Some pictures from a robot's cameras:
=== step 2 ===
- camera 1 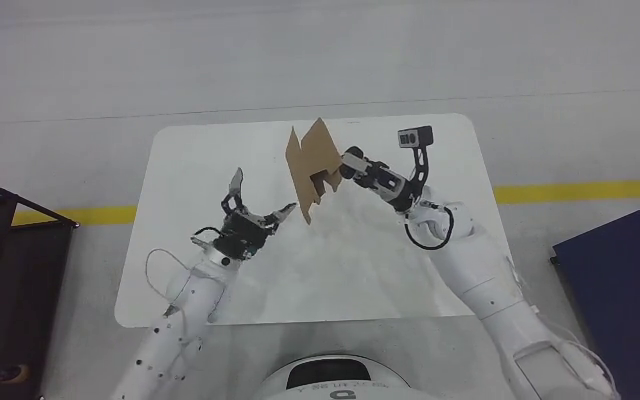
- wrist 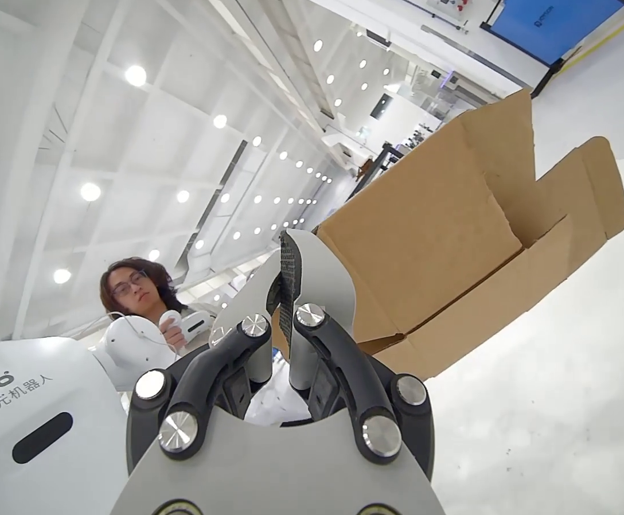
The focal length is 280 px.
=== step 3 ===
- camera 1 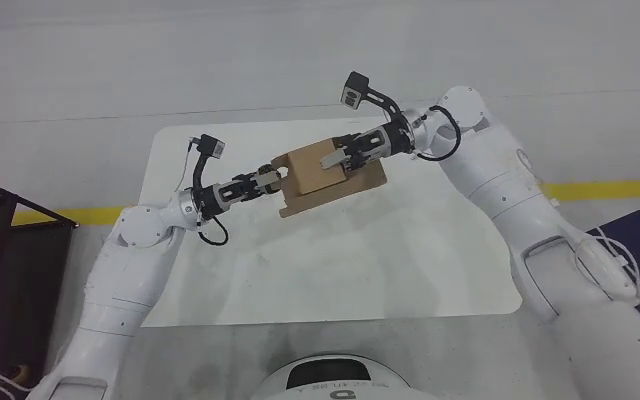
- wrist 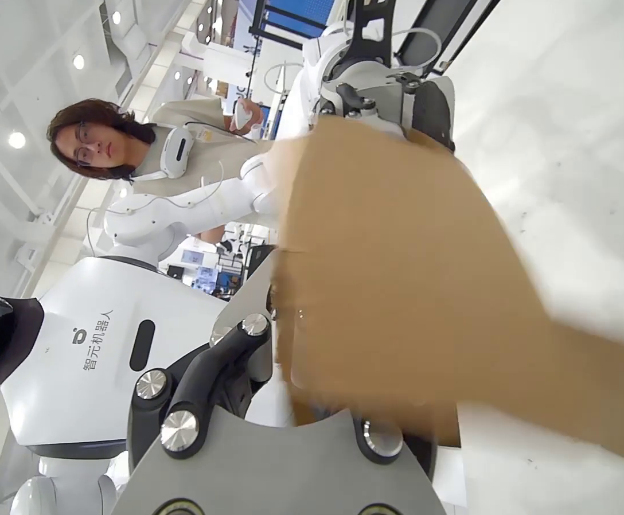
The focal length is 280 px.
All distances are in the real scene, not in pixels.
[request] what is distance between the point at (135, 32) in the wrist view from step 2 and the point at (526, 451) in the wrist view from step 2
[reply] Around 424 cm.
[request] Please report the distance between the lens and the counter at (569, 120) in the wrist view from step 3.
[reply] 30 cm or so.
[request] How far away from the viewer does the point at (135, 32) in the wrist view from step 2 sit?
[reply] About 269 cm from the camera.
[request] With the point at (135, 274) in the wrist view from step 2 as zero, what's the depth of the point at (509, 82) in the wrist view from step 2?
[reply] 198 cm more distance.
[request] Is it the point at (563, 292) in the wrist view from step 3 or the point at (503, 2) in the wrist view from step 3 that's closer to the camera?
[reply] the point at (563, 292) in the wrist view from step 3
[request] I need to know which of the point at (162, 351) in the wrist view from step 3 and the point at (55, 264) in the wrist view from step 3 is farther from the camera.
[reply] It would be the point at (55, 264) in the wrist view from step 3.
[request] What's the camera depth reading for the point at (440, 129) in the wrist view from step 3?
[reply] It's roughly 20 cm from the lens.
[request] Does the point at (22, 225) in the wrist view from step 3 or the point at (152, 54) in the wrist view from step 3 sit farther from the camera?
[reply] The farther one is the point at (152, 54) in the wrist view from step 3.
